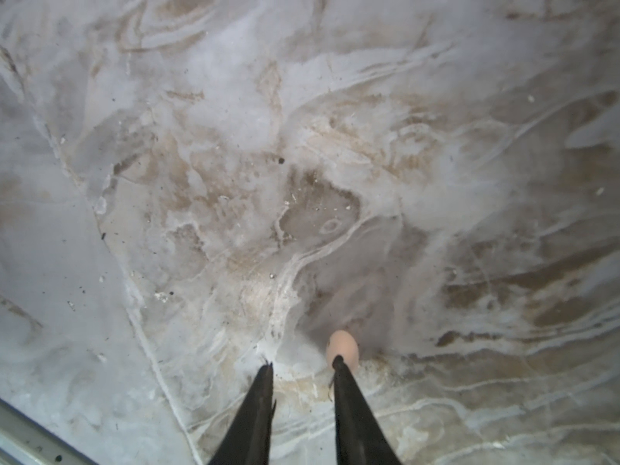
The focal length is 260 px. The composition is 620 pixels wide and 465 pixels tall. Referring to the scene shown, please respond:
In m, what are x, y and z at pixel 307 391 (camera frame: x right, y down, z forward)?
(-0.002, 0.071, 0.125)

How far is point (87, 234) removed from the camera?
13.1 centimetres

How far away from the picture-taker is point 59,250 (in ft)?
0.444

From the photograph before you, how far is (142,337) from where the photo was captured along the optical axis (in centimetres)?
13.4

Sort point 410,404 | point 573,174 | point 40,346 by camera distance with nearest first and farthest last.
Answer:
point 573,174 → point 410,404 → point 40,346

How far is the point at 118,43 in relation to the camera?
0.116 m

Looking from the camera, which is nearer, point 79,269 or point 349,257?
point 349,257

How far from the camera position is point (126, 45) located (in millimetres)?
116

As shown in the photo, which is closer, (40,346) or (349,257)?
(349,257)

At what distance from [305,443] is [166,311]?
92 mm

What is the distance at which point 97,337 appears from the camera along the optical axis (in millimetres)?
139

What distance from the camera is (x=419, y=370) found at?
115 mm

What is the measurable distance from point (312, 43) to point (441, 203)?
0.080m

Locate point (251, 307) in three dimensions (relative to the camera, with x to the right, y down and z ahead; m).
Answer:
(-0.028, 0.033, 0.123)

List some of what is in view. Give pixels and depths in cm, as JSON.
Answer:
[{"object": "grey marble tabletop", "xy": [178, 161], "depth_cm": 11.9}]

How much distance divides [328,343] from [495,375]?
70 mm

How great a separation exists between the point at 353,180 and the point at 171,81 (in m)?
0.092

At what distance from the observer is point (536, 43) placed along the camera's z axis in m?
0.094
